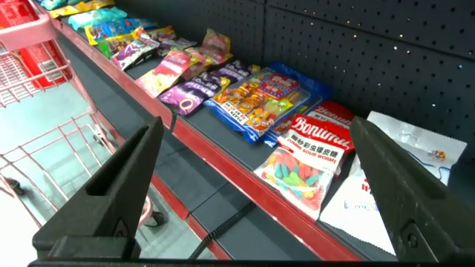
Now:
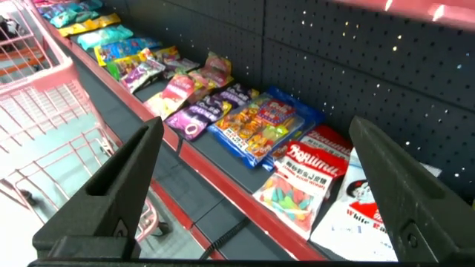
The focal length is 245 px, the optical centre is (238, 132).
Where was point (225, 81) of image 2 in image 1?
[223, 58]
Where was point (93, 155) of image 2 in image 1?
[86, 143]
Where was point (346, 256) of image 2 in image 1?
[360, 237]
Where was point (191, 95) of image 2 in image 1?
[186, 70]
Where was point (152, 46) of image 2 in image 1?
[147, 26]
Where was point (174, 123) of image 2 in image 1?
[167, 99]
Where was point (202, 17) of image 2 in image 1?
out of view
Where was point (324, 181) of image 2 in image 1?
[335, 154]
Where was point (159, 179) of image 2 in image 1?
[154, 167]
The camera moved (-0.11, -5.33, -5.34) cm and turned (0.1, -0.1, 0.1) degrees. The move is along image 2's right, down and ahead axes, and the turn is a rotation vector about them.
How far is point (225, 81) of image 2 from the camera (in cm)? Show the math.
Match in image 1: (223, 58)
Lens distortion: small
Corrected for the turn = (223, 58) rotated by (-0.1, 0.1, -0.1) degrees = (223, 59)
Disparity in y = 59 - 81 = -22 px
Pixels from centre = 59 - 132 = -73 px
Depth = (focal length * move down - pixels from centre * move ahead) / disparity = (245 * (-5.33) - (-73) * (-5.34)) / (-22) = (-1305.85 - 389.82) / (-22) = -1695.67 / (-22) = 77.1 cm
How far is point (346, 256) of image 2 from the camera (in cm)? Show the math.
Match in image 1: (360, 237)
Lens distortion: small
Corrected for the turn = (360, 237) rotated by (-0.1, 0.1, -0.1) degrees = (361, 237)
Disparity in y = 237 - 256 = -19 px
Pixels from centre = 237 - 132 = 105 px
Depth = (focal length * move down - pixels from centre * move ahead) / disparity = (245 * (-5.33) - 105 * (-5.34)) / (-19) = (-1305.85 - (-560.7)) / (-19) = -745.15 / (-19) = 39.2 cm
